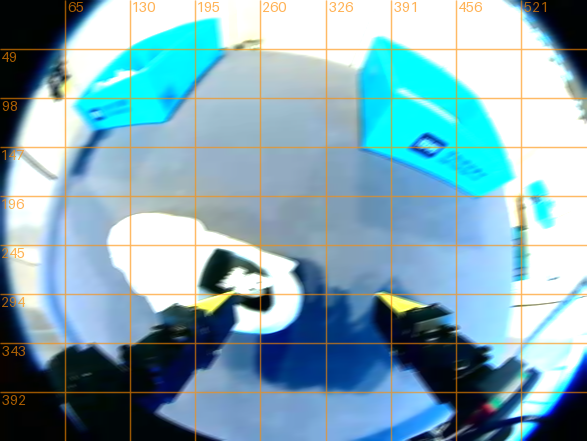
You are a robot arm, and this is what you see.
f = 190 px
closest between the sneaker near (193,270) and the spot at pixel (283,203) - the sneaker near (193,270)
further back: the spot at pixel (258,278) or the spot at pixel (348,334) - the spot at pixel (348,334)
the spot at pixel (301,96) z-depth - 13 inches
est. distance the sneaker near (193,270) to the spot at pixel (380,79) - 15 inches
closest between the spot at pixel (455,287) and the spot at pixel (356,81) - the spot at pixel (455,287)
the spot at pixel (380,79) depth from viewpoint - 10 inches
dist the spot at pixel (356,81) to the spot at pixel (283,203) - 16 inches
